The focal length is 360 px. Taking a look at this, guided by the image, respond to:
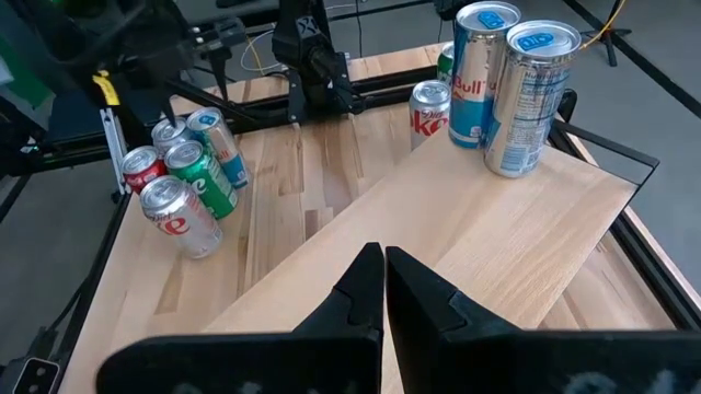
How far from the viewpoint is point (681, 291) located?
388mm

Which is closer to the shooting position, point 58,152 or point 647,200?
point 58,152

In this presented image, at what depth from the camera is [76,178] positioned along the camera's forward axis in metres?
2.008

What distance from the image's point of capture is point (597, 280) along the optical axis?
428 mm

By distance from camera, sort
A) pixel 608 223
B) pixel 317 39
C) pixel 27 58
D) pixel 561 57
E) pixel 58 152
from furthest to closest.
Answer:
pixel 27 58 > pixel 58 152 > pixel 317 39 > pixel 608 223 > pixel 561 57

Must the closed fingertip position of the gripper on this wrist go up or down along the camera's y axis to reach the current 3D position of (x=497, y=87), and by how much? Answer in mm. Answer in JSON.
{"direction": "up", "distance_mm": 114}

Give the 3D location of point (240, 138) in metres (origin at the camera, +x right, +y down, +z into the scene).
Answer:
(-0.228, -0.114, 0.690)

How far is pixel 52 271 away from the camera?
63.47 inches

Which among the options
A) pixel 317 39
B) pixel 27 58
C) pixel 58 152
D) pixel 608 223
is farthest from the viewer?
pixel 27 58

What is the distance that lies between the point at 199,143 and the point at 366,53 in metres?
2.116

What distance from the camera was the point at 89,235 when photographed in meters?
1.723

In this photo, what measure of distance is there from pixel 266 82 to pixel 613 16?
2335 mm

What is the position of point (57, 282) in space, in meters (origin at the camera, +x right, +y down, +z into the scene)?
(-1.343, 0.387, 1.569)

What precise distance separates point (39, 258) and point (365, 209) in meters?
2.031

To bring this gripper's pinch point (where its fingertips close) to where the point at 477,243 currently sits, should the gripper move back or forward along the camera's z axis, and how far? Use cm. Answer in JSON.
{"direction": "forward", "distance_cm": 20.9}

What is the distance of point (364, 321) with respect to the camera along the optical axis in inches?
2.38

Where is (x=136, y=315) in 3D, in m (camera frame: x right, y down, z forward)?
(-0.304, 0.164, 0.483)

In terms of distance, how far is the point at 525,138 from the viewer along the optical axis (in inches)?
12.56

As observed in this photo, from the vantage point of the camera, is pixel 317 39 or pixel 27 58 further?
pixel 27 58

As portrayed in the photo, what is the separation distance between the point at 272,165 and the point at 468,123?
377 millimetres

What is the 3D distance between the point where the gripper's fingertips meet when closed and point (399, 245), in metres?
0.222

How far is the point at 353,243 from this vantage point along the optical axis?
336 millimetres

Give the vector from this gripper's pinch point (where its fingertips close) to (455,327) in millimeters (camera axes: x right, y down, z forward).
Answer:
(6, 3, -50)

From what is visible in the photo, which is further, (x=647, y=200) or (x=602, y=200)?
(x=647, y=200)

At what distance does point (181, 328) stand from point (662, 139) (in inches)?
81.13

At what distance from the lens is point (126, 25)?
1.244ft

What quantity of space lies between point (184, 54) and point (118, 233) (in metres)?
0.357
